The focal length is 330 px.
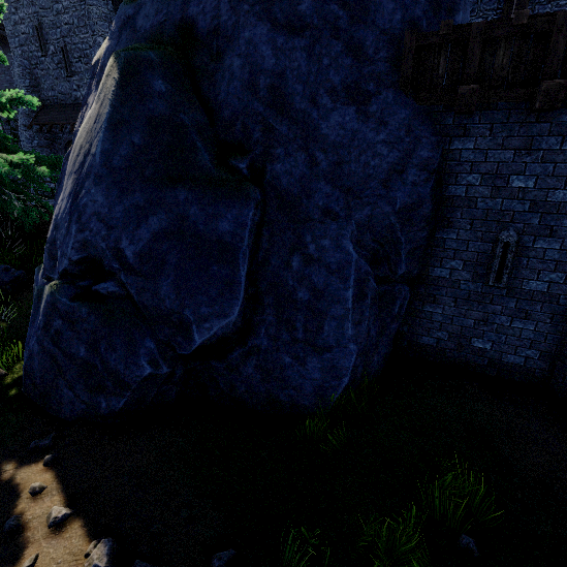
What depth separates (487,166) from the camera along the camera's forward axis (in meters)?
5.24

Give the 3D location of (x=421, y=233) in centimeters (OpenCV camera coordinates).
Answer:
(244, -87, 575)

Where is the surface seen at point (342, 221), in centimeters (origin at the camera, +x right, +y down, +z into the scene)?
(98, -103, 542)

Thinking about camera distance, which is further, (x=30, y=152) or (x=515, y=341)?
(x=30, y=152)

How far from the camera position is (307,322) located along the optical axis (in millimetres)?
5520

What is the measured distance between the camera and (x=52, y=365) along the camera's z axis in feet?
18.9

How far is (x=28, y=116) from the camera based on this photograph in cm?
2497

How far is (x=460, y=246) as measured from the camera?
5.84 meters

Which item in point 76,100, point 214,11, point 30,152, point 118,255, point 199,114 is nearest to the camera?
point 118,255

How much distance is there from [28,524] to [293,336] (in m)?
4.09

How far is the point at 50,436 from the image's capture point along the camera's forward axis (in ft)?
17.5

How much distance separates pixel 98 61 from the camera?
319 inches

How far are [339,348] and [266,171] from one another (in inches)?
127

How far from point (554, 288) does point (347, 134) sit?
14.1ft

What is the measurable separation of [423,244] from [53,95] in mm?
29432

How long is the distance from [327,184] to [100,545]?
553cm

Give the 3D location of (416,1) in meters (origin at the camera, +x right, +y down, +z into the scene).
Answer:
(2.17, -4.58, 5.22)

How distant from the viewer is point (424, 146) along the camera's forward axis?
5.36 m

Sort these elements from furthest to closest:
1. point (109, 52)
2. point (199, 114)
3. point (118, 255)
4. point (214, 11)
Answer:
point (109, 52) > point (214, 11) > point (199, 114) > point (118, 255)

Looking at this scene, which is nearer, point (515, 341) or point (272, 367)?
point (272, 367)

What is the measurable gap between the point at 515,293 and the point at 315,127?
14.8 feet

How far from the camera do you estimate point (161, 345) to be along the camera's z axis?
17.7 feet

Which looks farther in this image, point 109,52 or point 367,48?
point 109,52
